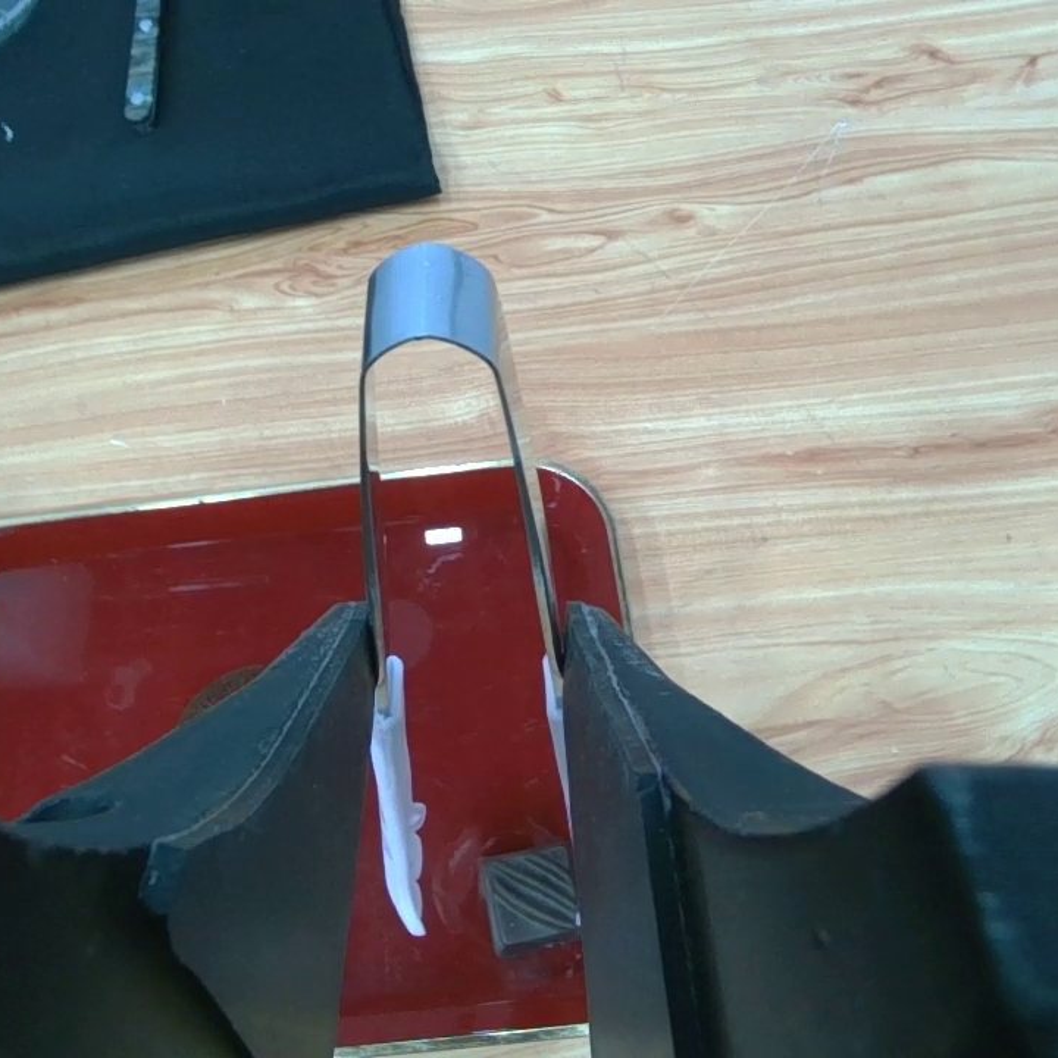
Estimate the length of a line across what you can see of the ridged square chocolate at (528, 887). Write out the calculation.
Real span ≈ 2.5 cm
Edge pixels: (521, 851), (541, 945)
Span in the image = √((541 − 521)² + (945 − 851)²) = 96 px
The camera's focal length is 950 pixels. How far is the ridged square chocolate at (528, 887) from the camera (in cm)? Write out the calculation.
Depth = focal length × real span ÷ span in the image = 950 × 2.5 ÷ 96 = 24.7 cm
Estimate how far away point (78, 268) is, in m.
0.379
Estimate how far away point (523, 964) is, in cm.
26.6
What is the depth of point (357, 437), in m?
0.342
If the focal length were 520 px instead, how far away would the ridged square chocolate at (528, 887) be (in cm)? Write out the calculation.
Depth = focal length × real span ÷ span in the image = 520 × 2.5 ÷ 96 = 13.5 cm
